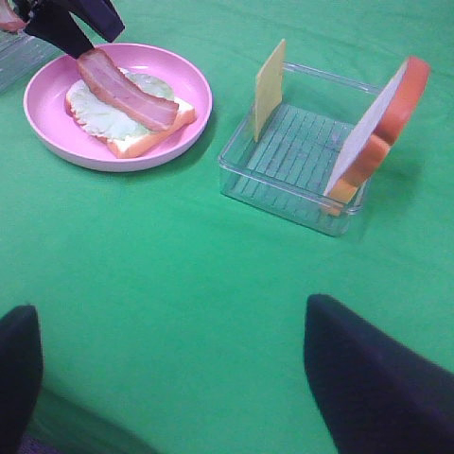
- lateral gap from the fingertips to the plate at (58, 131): 0.109 meters left
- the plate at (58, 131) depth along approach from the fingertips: 0.409 meters
